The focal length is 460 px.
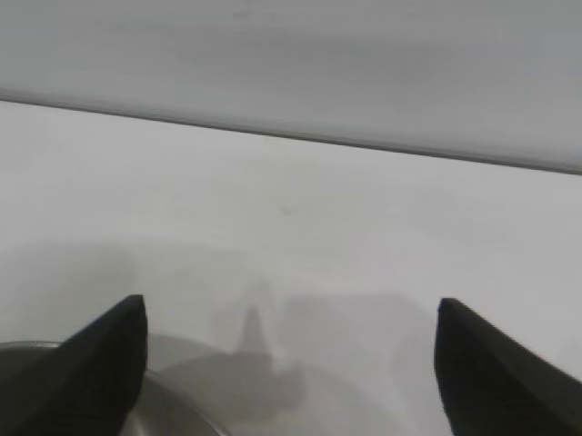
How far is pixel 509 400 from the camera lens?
3.39 inches

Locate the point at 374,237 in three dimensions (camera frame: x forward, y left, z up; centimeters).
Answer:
(29.8, -5.1, -1.9)

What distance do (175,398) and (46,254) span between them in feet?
0.47

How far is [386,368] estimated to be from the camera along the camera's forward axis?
266 mm

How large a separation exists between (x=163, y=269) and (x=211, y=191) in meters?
0.06

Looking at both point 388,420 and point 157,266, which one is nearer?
point 388,420

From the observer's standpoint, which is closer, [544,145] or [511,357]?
[511,357]

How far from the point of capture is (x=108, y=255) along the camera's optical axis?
324mm

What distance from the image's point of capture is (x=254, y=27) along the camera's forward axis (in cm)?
32.1

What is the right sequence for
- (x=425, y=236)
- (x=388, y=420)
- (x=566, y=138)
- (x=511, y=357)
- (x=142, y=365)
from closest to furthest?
(x=511, y=357), (x=142, y=365), (x=388, y=420), (x=425, y=236), (x=566, y=138)

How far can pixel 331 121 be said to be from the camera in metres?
0.38

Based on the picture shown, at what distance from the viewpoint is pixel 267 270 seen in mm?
299

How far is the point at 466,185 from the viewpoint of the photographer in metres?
0.30

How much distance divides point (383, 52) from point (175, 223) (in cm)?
18.5

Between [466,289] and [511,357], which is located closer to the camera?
[511,357]

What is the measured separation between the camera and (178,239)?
32.0 cm

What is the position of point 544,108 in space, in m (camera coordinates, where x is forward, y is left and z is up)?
(0.333, -0.177, 0.071)

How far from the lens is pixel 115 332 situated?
0.329 feet

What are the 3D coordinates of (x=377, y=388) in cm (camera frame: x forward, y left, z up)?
(26.2, -4.7, -10.1)

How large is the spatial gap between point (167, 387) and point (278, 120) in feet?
0.73

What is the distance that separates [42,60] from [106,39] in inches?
3.08

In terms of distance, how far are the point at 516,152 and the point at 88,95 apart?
0.35m

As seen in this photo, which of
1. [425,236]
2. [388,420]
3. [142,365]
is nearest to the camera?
[142,365]
